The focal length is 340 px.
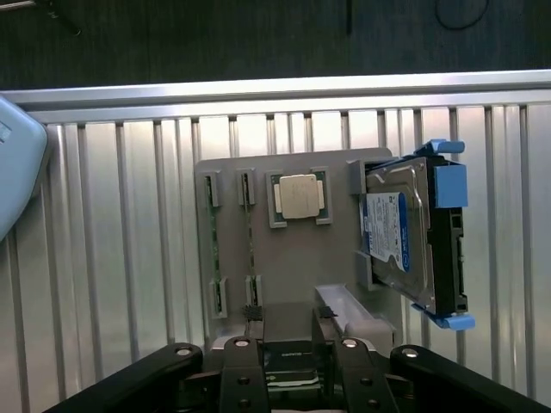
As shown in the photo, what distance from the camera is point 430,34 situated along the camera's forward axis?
1238mm

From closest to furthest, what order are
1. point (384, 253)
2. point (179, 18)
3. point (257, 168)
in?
1. point (384, 253)
2. point (257, 168)
3. point (179, 18)

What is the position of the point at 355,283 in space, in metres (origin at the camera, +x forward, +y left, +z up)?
(0.362, -0.087, -0.078)

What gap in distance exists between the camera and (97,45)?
1.176 metres

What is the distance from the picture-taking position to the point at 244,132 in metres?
0.361

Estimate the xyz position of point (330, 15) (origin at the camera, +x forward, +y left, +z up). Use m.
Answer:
(1.215, -0.200, 0.704)

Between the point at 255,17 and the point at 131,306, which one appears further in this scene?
the point at 255,17

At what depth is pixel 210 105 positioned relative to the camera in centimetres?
35.9

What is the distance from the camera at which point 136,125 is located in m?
0.357

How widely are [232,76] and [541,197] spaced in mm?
1048

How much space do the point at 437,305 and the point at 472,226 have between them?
0.202 metres

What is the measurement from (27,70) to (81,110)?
1108 millimetres

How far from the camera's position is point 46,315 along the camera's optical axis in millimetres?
358

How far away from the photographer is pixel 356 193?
336mm

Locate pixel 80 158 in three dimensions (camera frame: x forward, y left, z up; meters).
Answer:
(0.355, 0.205, 0.055)

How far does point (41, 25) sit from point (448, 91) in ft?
4.531

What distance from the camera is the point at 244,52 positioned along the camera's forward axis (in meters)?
1.201

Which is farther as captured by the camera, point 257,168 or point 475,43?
point 475,43

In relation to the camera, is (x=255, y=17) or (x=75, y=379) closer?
(x=75, y=379)

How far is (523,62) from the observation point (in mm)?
1261

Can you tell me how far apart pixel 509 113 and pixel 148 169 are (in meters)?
0.400

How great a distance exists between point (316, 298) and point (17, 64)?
1.369 meters

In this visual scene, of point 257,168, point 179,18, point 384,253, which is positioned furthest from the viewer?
point 179,18
